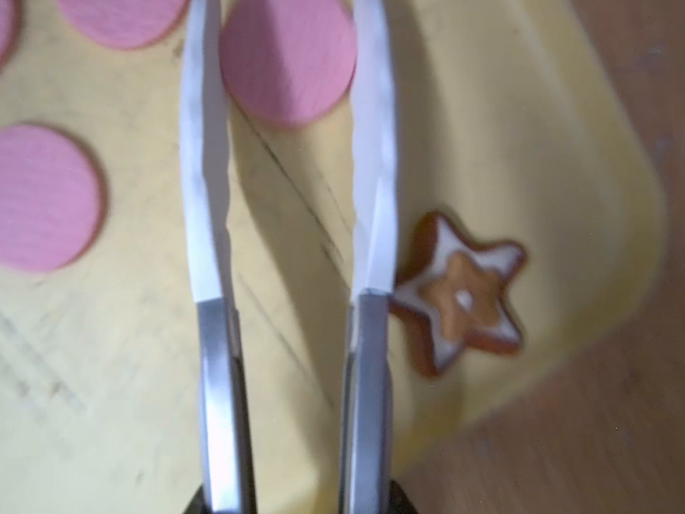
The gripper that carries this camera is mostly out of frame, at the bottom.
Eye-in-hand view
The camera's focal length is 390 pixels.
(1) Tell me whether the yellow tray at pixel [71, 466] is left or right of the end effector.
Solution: I'm going with left.
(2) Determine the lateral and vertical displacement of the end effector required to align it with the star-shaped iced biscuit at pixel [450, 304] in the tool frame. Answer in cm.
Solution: The gripper should go 4.8 centimetres to the right and 2.9 centimetres up.
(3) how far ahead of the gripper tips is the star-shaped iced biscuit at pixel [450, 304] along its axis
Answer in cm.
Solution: Still 4.1 centimetres.
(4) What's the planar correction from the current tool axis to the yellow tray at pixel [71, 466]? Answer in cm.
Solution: In the gripper's frame, pointing the fingers straight at the yellow tray at pixel [71, 466] calls for a shift of 7.4 centimetres to the left and 2.3 centimetres down.
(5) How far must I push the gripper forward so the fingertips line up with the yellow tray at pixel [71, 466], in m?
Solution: Something like 0.028 metres.
